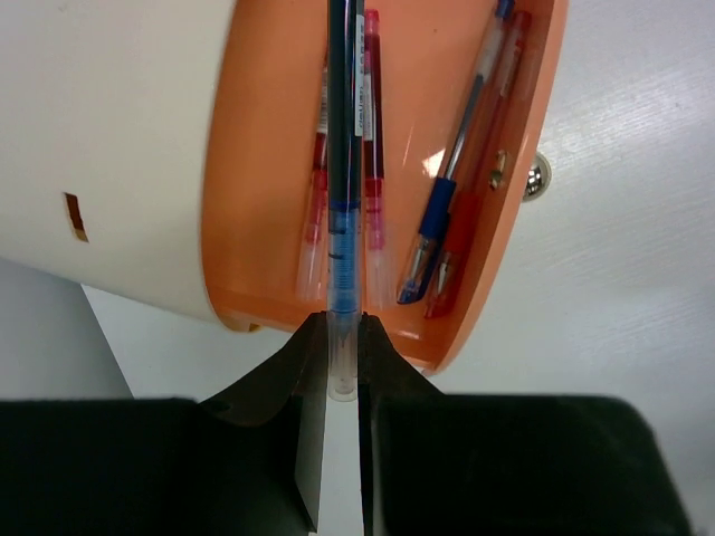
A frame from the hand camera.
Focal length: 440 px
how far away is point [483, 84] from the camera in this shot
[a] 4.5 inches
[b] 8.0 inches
b
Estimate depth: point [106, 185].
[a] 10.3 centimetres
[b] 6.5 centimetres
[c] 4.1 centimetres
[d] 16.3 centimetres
d
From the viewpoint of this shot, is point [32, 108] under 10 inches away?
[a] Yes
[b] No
a
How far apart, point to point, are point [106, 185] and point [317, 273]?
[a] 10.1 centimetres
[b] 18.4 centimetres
a
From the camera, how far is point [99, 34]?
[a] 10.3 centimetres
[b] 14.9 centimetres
b
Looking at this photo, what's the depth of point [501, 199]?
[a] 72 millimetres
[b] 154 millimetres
b
